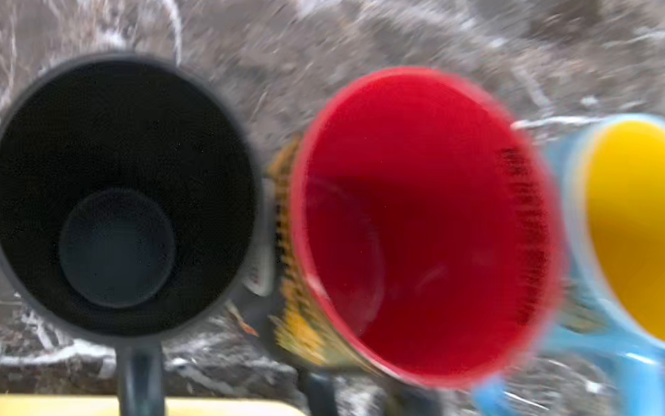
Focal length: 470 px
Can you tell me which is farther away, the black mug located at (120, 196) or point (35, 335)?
Looks like the black mug located at (120, 196).

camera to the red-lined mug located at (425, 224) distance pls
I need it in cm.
Its depth is about 24.5 cm.

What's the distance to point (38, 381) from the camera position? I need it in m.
Looks like 0.188 m.

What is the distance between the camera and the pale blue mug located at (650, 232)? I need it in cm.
25.2 cm from the camera.

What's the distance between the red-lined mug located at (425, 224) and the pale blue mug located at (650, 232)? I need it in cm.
roughly 9.3 cm

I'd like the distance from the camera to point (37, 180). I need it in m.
I'd say 0.151 m.

